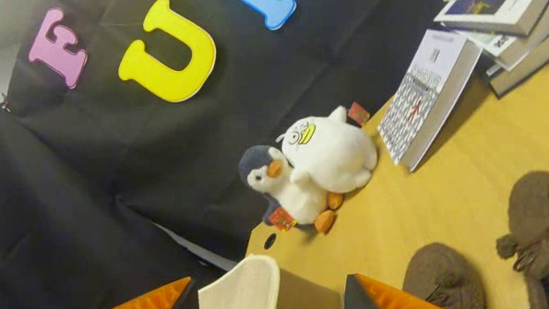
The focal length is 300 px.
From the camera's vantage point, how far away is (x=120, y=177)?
3.470 ft

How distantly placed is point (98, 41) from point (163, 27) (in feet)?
0.879

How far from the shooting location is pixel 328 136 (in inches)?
22.38

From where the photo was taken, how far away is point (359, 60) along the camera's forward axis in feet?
2.609

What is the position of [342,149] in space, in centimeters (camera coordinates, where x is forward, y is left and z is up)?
(55.5, -12.7, 1.0)

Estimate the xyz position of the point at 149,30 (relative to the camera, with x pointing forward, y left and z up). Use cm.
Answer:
(82.5, 39.0, 45.0)

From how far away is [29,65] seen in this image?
34.94 inches

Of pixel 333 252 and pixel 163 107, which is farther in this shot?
pixel 163 107

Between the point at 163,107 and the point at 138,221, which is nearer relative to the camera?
the point at 163,107

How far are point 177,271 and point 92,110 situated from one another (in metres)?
0.752

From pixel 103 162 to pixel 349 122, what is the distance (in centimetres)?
91.3

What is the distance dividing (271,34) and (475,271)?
79.7cm

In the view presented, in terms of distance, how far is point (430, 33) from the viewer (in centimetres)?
48.3

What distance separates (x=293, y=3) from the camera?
746 mm

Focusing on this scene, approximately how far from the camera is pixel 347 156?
55.6 cm

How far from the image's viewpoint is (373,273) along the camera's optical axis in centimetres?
39.3

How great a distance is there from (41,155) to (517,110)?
1.409 m

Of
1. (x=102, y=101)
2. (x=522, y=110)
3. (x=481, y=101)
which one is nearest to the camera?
(x=522, y=110)

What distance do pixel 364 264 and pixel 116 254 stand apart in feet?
2.823

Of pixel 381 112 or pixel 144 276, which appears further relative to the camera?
pixel 144 276

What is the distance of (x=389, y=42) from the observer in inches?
29.78

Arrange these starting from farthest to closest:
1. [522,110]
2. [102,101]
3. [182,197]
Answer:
[182,197] > [102,101] > [522,110]

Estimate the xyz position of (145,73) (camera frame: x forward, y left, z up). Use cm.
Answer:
(89.0, 41.7, 30.5)
